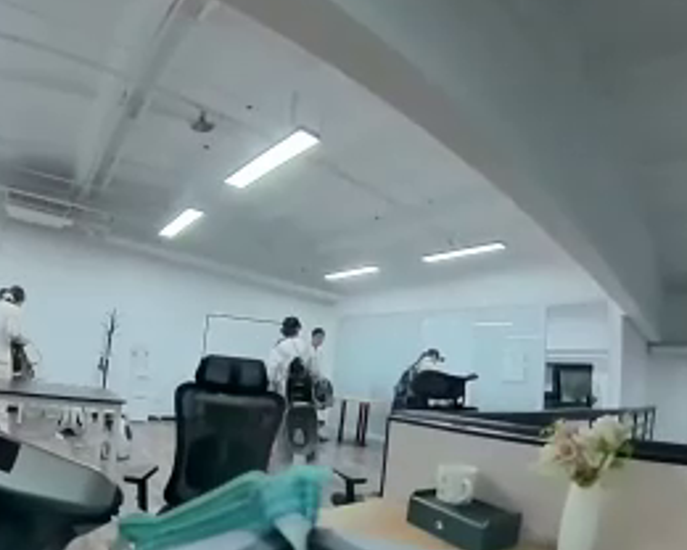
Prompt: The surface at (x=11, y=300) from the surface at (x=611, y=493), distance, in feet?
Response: about 13.0 feet

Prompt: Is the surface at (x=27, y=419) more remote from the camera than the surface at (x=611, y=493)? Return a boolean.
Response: true

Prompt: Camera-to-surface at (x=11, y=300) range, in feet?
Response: about 8.9 feet

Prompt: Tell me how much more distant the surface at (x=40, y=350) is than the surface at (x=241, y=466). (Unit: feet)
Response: about 8.1 feet

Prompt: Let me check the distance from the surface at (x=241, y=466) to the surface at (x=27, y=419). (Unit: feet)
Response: about 11.3 feet

